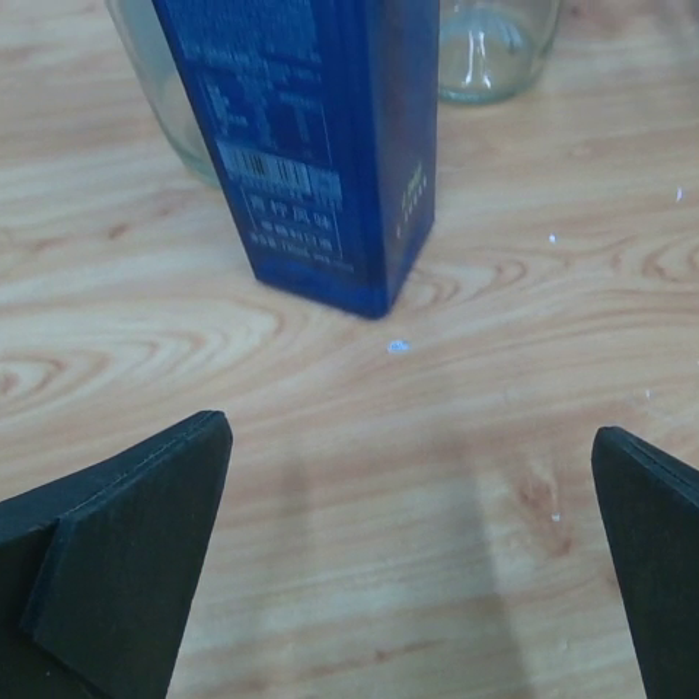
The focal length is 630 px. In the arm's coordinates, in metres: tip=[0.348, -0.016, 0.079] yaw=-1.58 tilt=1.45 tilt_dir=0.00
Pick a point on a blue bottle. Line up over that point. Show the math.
Blue bottle: at (310, 146)
Spot straight below the gripper: (421, 525)
Gap right in the picture ≈ -0.029 m
Gap up in the picture ≈ 0.079 m
Picture right, in the arm's axes = (cos(yaw), sin(yaw)) = (cos(-1.58), sin(-1.58)) = (-0.009, -1.000)
Picture up, in the arm's axes = (-sin(yaw), cos(yaw)) = (1.000, -0.009)
Move = gap right × picture right + gap up × picture up = -0.029 × (-0.009, -1.000) + 0.079 × (1.000, -0.009) = (0.079, 0.028) m
Goal = tip + move = (0.348, -0.016) + (0.079, 0.028) = (0.427, 0.012) m
Distance to move = √(0.079² + 0.028²) = 0.084 m
Lined up to begin with (within 0.02 m)? 0.084 ≥ 0.02, so no
